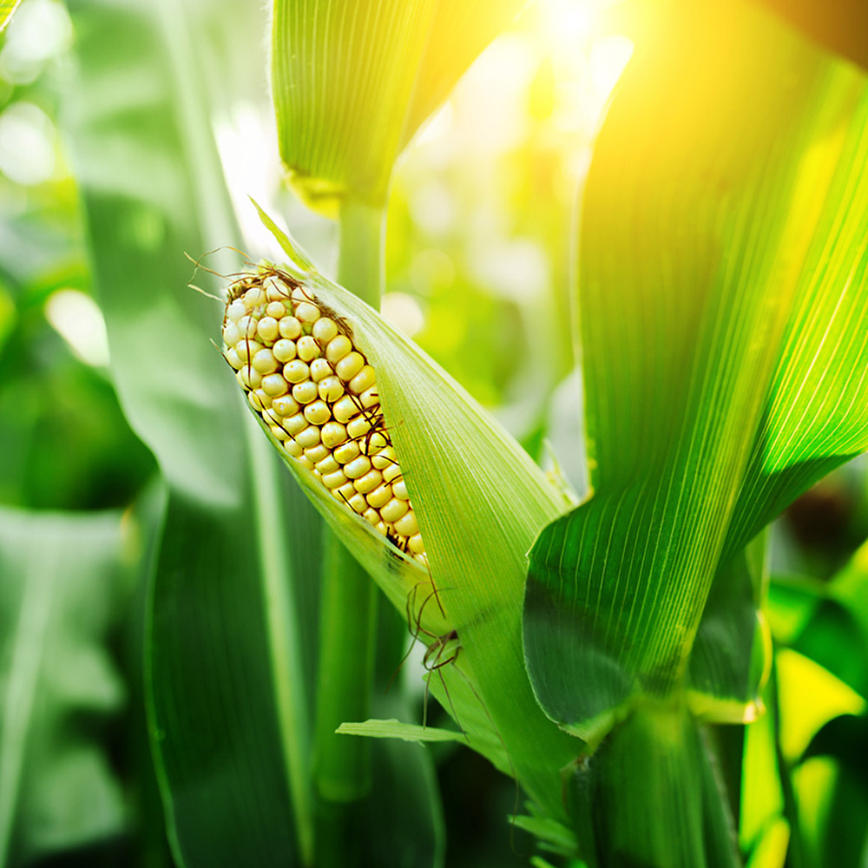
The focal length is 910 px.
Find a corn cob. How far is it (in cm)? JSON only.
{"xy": [317, 397], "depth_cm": 32.6}
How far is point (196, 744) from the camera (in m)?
0.45
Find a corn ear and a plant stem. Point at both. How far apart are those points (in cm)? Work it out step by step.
Corn ear: pixel (453, 529), depth ~ 32.7 cm
Plant stem: pixel (345, 610), depth ~ 39.2 cm
Difference across the image ~ 6.2 cm
Depth difference = 39.2 - 32.7 = 6.5 cm
Total distance = sqrt(difference across the image**2 + depth difference**2) = sqrt(6.2**2 + 6.5**2) = 9.0 cm
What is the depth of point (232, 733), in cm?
46.9
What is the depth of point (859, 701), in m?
0.48
